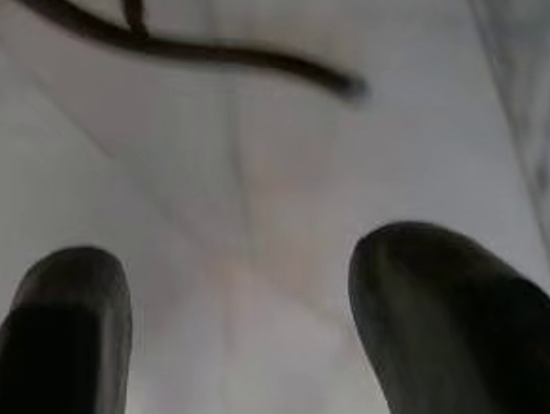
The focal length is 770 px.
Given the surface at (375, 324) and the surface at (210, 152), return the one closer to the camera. the surface at (375, 324)
